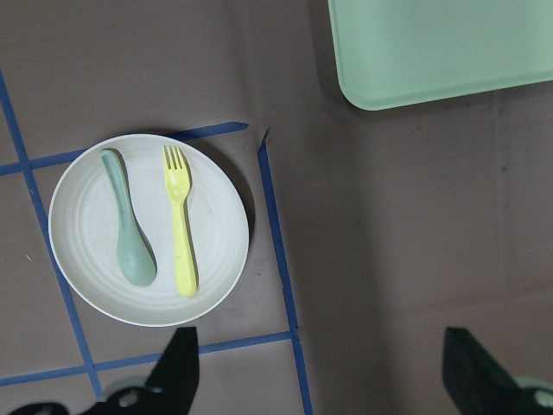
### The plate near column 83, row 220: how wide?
20.1 centimetres.

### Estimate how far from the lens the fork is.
40.7 centimetres.

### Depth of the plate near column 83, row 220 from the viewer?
42.6 centimetres.

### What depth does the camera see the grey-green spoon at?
42.9 centimetres.

